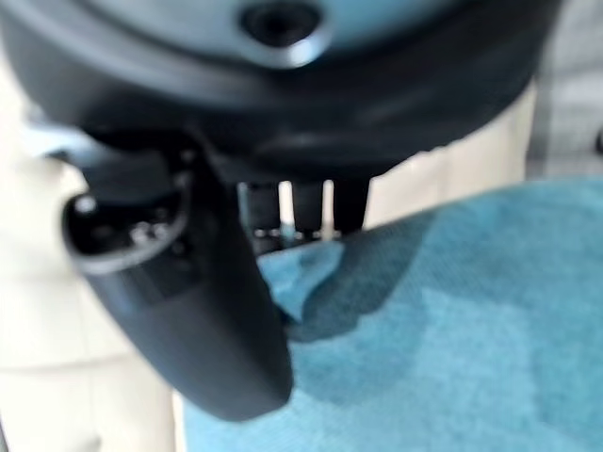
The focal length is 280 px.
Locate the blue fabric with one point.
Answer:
[424, 349]

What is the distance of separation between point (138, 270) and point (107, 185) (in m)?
0.02

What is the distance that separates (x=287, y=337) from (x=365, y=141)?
0.323 feet

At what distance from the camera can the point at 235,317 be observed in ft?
0.30

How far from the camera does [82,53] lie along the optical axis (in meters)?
0.04

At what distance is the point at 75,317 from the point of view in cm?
57.2

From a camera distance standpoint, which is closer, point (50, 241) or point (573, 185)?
point (573, 185)

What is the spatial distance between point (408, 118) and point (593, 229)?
11.4 centimetres

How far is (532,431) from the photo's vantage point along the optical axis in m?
0.11

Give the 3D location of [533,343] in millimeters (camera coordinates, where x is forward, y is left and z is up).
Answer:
(113, -93, -43)

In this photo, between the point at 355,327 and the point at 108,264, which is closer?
the point at 108,264

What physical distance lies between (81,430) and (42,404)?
9.8 centimetres

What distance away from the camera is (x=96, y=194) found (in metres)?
0.07

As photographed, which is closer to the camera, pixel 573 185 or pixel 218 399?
pixel 218 399

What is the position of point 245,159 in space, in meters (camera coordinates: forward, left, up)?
(0.076, 0.015, 0.020)

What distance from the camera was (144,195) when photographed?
75 mm

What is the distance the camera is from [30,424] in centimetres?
57.3

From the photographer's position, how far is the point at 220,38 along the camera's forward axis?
0.05 m
